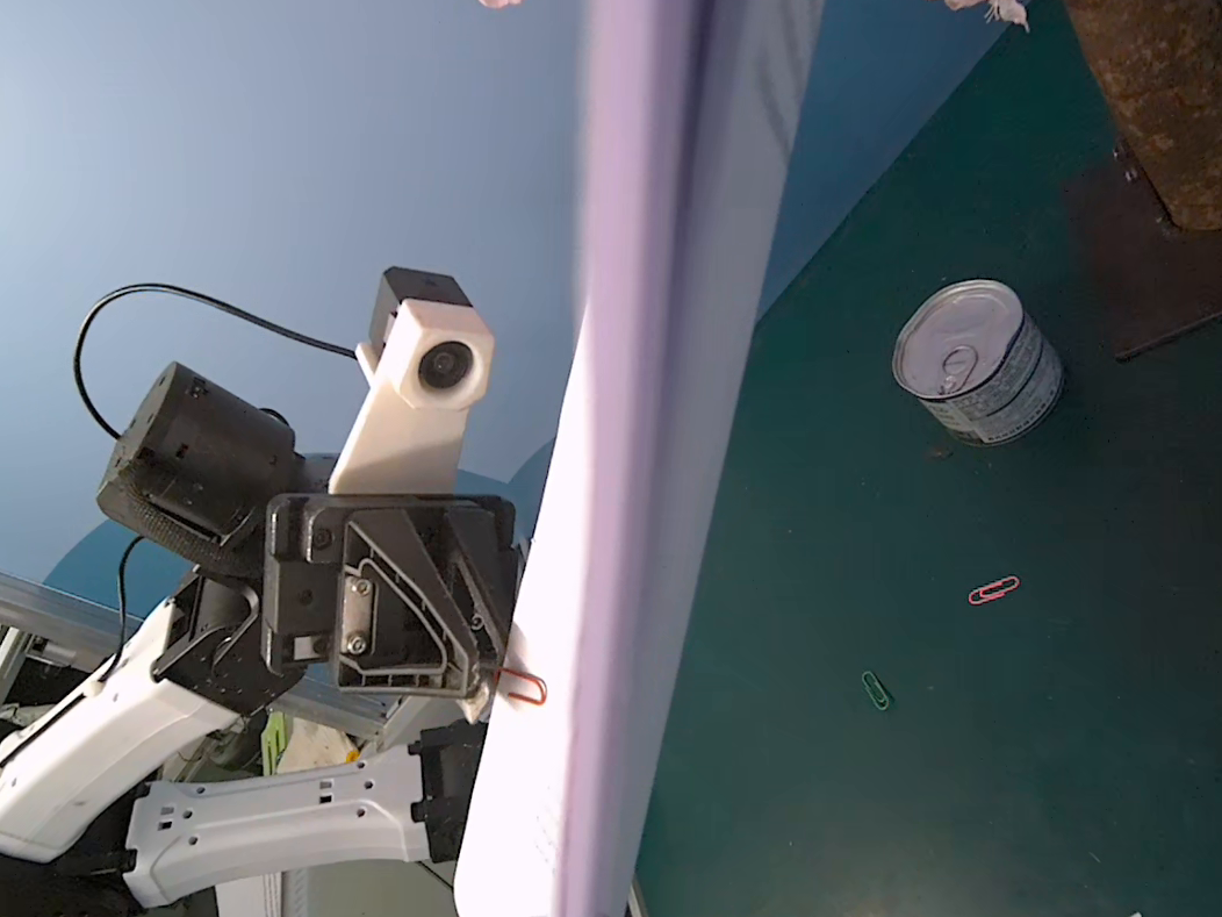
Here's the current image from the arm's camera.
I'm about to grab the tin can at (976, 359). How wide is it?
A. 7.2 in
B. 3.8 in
B. 3.8 in
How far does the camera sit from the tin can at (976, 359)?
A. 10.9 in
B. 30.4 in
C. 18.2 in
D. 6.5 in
C. 18.2 in
